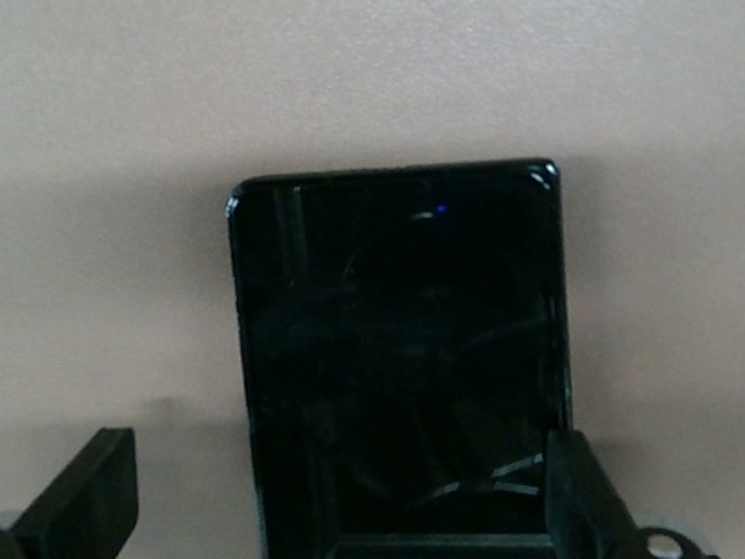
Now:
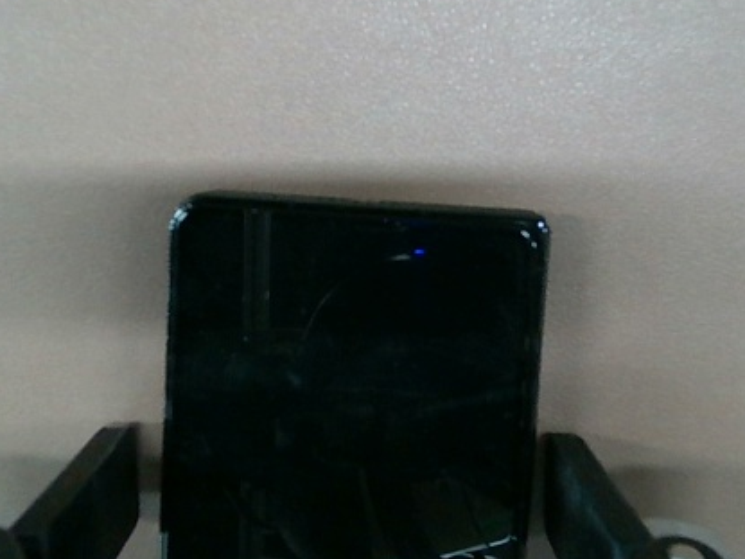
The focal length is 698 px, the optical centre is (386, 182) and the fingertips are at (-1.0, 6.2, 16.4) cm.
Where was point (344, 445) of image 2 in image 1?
[401, 382]
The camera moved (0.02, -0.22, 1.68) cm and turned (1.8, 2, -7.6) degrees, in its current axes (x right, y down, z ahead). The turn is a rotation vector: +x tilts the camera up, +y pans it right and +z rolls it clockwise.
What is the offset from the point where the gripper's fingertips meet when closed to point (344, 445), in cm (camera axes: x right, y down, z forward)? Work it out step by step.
Same point in image 1: (401, 382)
Lens distortion: small
Corrected for the turn = (401, 382) rotated by (-1.8, -2, 7.6) degrees = (348, 405)
Shift in y = 405 - 445 = -40 px
Pixels from centre = 405 - 182 = 223 px
Depth = (focal length * move down - pixels from centre * move ahead) / shift = (698 * (-0.22) - 223 * 1.68) / (-40) = (-153.56 - 374.64) / (-40) = -528.2 / (-40) = 13.2 cm
Right of the camera = (x - centre x) * depth / focal length = (344 - 386) * 13.2 / 698 = -0.8 cm
Down from the camera = (y - centre y) * depth / focal length = (445 - 182) * 13.2 / 698 = 5.0 cm
From the fingertips = (right, down, depth) - fingertips = (-0.8, 5.0, 13.2) - (-1.0, 6.2, 16.4) = (0.2, -1.2, -3.2) cm
Would the fingertips close on that exact spot? maybe
